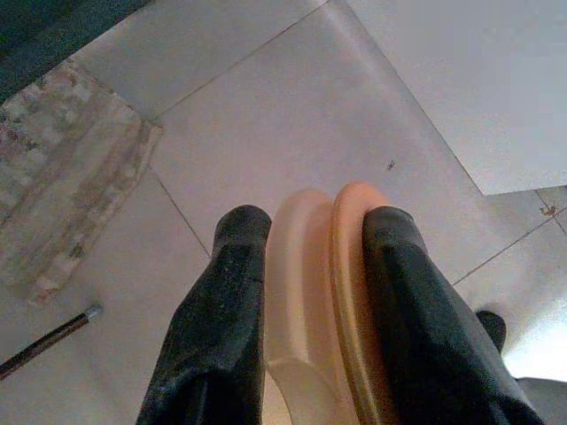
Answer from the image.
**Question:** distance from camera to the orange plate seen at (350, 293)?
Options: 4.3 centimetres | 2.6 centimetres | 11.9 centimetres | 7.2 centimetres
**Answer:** 7.2 centimetres

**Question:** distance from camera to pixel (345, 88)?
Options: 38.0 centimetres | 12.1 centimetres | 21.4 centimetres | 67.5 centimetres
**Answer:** 67.5 centimetres

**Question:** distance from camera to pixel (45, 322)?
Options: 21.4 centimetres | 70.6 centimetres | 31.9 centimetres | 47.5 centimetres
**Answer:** 70.6 centimetres

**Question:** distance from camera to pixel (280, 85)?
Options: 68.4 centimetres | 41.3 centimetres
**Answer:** 68.4 centimetres

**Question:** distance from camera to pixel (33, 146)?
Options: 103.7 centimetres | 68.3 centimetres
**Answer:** 68.3 centimetres

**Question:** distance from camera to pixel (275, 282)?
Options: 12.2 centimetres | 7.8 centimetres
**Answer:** 7.8 centimetres

